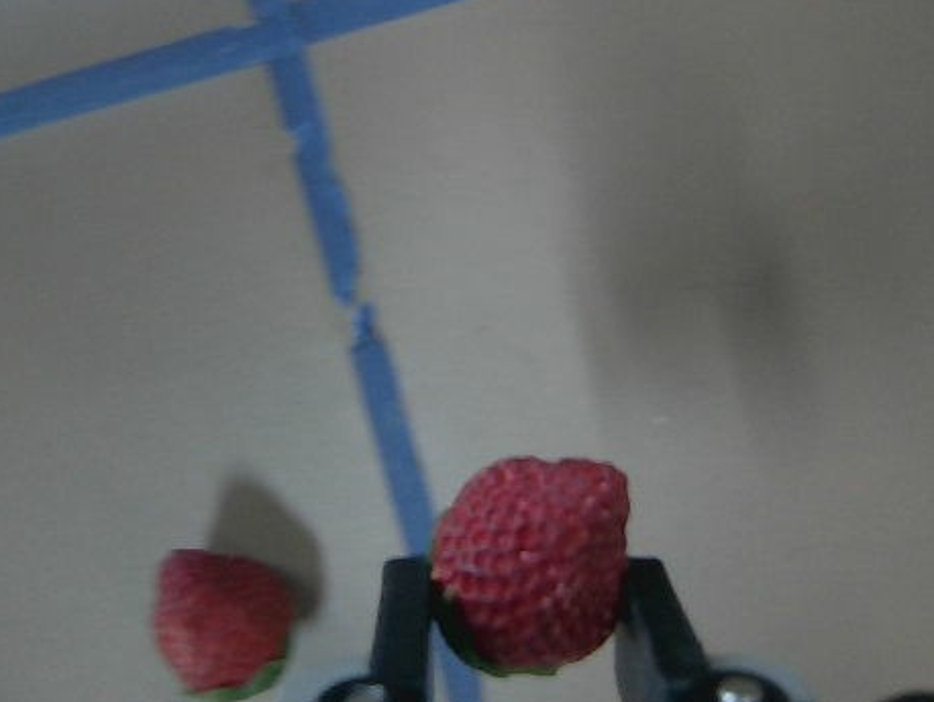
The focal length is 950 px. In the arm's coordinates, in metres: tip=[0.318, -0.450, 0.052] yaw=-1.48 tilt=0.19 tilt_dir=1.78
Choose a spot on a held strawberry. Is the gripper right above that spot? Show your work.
Held strawberry: pixel (531, 560)
Where the gripper would land: (524, 617)
Error right in the image ≈ 0.004 m
Error up in the image ≈ 0.021 m
Image right, in the arm's axes = (cos(yaw), sin(yaw)) = (cos(-1.48), sin(-1.48)) = (0.091, -0.996)
Image up, in the arm's axes = (-sin(yaw), cos(yaw)) = (0.996, 0.091)
Move = error right × image right + error up × image up = 0.004 × (0.091, -0.996) + 0.021 × (0.996, 0.091) = (0.021, -0.002) m
New position = tip + move = (0.318, -0.450) + (0.021, -0.002) = (0.339, -0.452) m
Length of the move = √(0.021² + (-0.002)²) = 0.021 m
Lined up (within 0.02 m)? 0.021 ≥ 0.02, so no
